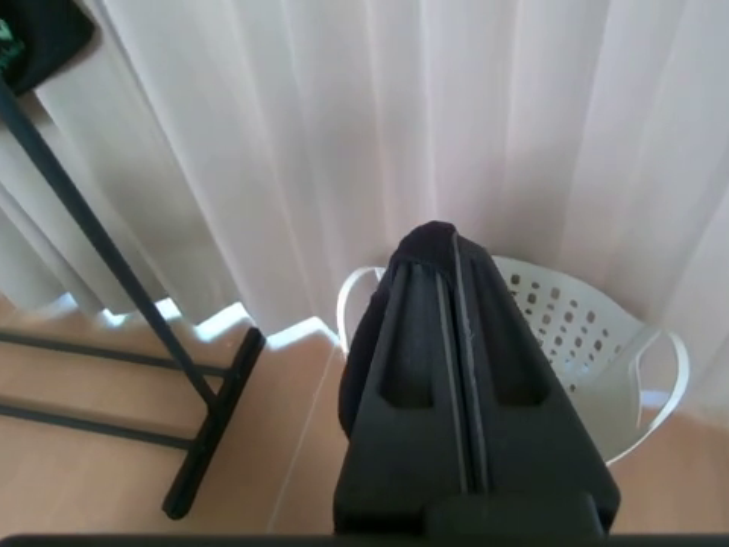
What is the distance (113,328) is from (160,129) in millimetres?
682

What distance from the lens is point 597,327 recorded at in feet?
2.501

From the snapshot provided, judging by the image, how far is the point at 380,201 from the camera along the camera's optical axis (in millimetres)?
791

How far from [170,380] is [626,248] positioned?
37.43 inches

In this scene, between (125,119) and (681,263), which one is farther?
(125,119)

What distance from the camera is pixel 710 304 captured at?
2.288ft

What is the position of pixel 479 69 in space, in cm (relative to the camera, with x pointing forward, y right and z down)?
(56.3, 13.4, -23.6)

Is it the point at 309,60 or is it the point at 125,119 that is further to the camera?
the point at 125,119

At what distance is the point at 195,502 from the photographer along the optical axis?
933 mm

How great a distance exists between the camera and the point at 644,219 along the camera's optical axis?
638mm

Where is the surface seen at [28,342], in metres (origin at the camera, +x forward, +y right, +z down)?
(1.247, -0.795, 0.165)

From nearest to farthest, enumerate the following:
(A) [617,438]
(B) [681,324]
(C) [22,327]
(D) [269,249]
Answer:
1. (A) [617,438]
2. (B) [681,324]
3. (D) [269,249]
4. (C) [22,327]

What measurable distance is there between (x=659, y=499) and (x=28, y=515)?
114.2 cm

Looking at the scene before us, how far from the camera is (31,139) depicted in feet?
1.869

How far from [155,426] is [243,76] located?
2.364ft

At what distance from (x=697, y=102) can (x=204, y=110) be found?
2.120 ft

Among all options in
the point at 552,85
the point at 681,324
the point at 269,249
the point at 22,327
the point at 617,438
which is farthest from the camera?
the point at 22,327

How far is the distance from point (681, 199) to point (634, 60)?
202 mm

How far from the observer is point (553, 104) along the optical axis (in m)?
0.567

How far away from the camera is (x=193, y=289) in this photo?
1.110 metres

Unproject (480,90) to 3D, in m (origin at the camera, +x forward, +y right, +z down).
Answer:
(0.584, 0.141, -0.219)

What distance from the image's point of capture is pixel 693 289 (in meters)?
0.683

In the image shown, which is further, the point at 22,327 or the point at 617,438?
the point at 22,327
